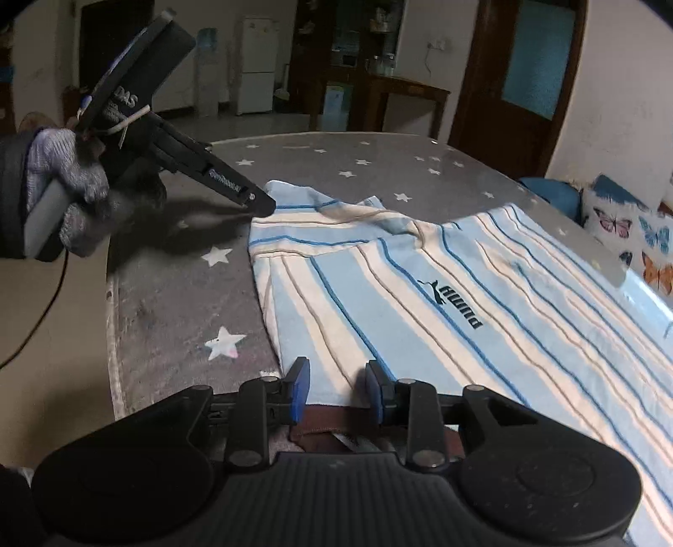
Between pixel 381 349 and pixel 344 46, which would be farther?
pixel 344 46

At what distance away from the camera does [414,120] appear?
2.410 meters

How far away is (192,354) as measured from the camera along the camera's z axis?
171mm

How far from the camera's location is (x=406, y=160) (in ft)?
1.667

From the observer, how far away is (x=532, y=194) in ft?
1.715

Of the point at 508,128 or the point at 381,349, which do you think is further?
the point at 508,128

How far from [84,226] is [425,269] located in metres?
0.259

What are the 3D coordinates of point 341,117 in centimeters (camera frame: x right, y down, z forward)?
(6.8, -227.8, 361.1)

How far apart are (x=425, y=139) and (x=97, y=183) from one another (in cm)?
72.6

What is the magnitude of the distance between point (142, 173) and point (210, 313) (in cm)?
11.2

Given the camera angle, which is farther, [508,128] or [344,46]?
[344,46]

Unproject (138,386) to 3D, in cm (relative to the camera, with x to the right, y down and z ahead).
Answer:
(-11.4, 5.4, 14.8)

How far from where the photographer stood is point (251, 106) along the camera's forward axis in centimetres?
359.6

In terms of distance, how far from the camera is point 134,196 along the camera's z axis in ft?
0.584

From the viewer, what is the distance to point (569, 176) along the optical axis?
1449mm

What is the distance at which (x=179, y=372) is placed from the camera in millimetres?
161

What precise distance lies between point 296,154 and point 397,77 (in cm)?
207.3

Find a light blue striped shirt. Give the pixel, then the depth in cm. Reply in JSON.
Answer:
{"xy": [442, 303], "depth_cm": 22.4}
